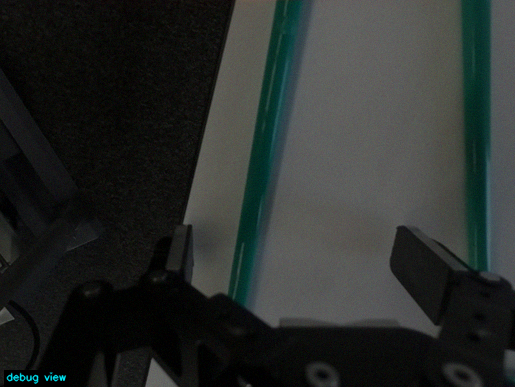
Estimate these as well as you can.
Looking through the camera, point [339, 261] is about 17 centimeters away.
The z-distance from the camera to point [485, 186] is 16 centimeters.
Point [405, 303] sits 18 centimeters from the camera.
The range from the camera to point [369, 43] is 13 centimeters.
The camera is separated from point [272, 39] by 13 centimeters.
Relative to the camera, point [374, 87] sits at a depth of 14 centimeters.
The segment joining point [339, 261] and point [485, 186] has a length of 6 centimeters.
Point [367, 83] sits 14 centimeters from the camera.
